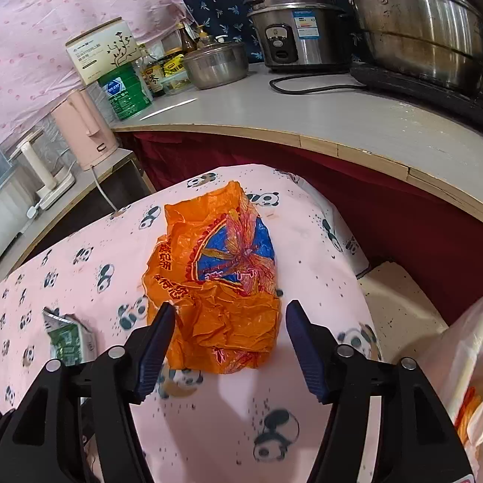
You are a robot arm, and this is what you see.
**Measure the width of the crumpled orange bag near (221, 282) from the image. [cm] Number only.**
8.5

